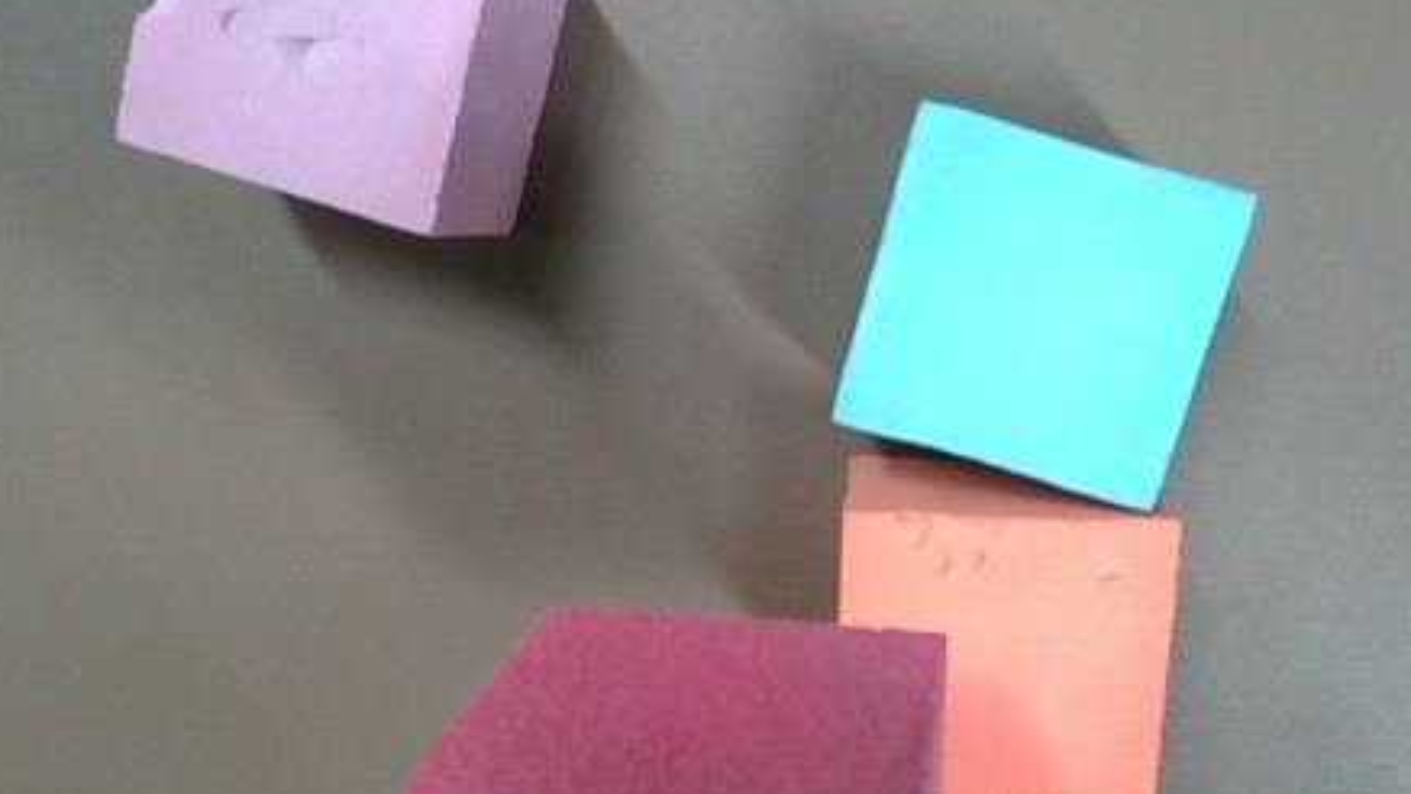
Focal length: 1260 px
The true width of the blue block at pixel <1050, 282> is 6.1 centimeters.
